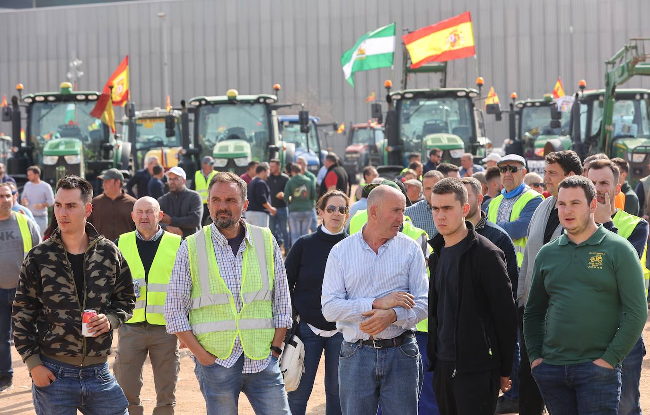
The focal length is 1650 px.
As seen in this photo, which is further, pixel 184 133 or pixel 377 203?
pixel 184 133

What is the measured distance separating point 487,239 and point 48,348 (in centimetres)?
291

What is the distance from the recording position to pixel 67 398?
8565 mm

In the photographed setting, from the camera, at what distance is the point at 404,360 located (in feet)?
28.6

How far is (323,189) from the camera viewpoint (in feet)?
99.5

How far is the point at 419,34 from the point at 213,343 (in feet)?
91.5

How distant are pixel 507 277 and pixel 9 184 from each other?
35.0 ft

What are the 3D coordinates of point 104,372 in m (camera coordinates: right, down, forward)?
(-1.18, 0.89, 8.84)

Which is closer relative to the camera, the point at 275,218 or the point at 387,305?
the point at 387,305

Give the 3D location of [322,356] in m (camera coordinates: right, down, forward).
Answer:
(-0.02, 1.59, 17.64)

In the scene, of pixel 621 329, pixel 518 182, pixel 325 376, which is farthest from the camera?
pixel 518 182

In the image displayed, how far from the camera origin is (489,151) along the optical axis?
172ft

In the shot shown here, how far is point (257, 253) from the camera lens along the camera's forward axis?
29.2ft

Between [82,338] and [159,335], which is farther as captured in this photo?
[159,335]

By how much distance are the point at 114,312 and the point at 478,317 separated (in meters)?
1.96

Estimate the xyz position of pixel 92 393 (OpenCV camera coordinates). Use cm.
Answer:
(-122, 98, 868)

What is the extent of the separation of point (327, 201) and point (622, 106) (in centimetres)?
2181

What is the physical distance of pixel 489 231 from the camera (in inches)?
419

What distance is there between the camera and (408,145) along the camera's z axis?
111ft

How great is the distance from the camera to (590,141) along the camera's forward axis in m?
33.0

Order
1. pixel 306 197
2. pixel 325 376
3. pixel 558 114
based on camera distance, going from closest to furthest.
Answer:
pixel 325 376 < pixel 306 197 < pixel 558 114

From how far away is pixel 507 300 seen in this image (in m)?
8.64

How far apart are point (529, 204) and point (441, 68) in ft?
85.2
